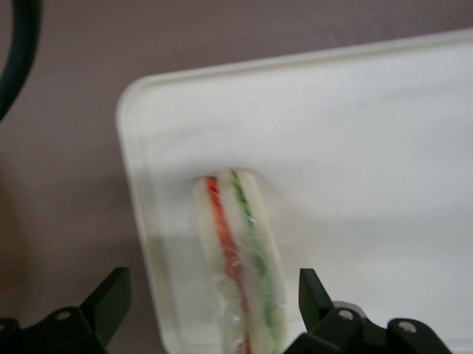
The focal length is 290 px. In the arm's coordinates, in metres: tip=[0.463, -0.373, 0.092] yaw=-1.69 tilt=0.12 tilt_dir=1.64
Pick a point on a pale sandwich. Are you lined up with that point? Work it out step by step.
Pale sandwich: pixel (240, 258)
Where the gripper would land: (225, 251)
Error right in the picture ≈ 0.011 m
Error up in the picture ≈ -0.004 m
Picture right, in the arm's axes = (cos(yaw), sin(yaw)) = (cos(-1.69), sin(-1.69)) = (-0.119, -0.993)
Picture up, in the arm's axes = (-sin(yaw), cos(yaw)) = (0.993, -0.119)
Move = error right × picture right + error up × picture up = 0.011 × (-0.119, -0.993) + (-0.004) × (0.993, -0.119) = (-0.005, -0.010) m
New position = tip + move = (0.463, -0.373) + (-0.005, -0.010) = (0.458, -0.383) m
Distance to move = √((-0.005)² + (-0.010)²) = 0.011 m
Lined up (within 0.02 m)? 0.011 < 0.02, so yes
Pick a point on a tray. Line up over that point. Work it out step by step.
Tray: pixel (370, 140)
Where the gripper would land: (225, 251)
Error right in the picture ≈ 0.106 m
Error up in the picture ≈ 0.070 m
Picture right, in the arm's axes = (cos(yaw), sin(yaw)) = (cos(-1.69), sin(-1.69)) = (-0.119, -0.993)
Picture up, in the arm's axes = (-sin(yaw), cos(yaw)) = (0.993, -0.119)
Move = error right × picture right + error up × picture up = 0.106 × (-0.119, -0.993) + 0.070 × (0.993, -0.119) = (0.057, -0.114) m
New position = tip + move = (0.463, -0.373) + (0.057, -0.114) = (0.520, -0.487) m
Distance to move = √(0.057² + (-0.114)²) = 0.127 m
Lined up to begin with (within 0.02 m)? 0.127 ≥ 0.02, so no
